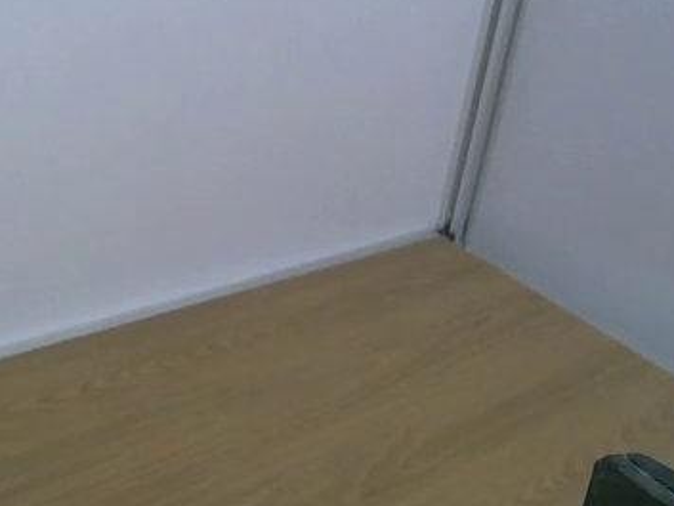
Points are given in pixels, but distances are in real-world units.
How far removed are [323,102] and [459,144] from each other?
212 millimetres

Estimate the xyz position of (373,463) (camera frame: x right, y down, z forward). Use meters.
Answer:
(0.023, 0.143, 0.519)

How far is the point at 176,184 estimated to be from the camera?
2.016 ft

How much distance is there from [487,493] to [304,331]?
0.669 ft

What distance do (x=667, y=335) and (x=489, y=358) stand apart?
181 mm

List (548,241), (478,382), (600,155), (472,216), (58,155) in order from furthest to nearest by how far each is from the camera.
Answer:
1. (472,216)
2. (548,241)
3. (600,155)
4. (478,382)
5. (58,155)

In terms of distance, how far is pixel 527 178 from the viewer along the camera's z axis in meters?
0.80

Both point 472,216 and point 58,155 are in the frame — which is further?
point 472,216

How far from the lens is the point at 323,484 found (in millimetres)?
495

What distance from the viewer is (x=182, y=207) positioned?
24.80 inches

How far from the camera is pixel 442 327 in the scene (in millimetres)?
681

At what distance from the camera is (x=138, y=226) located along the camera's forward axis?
0.61 meters

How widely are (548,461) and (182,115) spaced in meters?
0.37

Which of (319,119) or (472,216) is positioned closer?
(319,119)

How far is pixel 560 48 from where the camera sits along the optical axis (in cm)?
73.8

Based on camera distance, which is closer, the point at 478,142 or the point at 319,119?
the point at 319,119

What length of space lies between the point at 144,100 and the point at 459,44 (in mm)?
349

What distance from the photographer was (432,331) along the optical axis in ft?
2.21

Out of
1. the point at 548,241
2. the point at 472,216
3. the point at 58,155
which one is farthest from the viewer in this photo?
the point at 472,216

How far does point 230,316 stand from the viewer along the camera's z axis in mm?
646

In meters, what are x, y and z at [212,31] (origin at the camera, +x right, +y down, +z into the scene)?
(-0.096, -0.171, 0.568)

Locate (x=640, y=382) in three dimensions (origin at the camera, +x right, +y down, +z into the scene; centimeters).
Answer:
(24.6, 10.6, 65.0)

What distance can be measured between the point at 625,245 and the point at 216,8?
17.04 inches
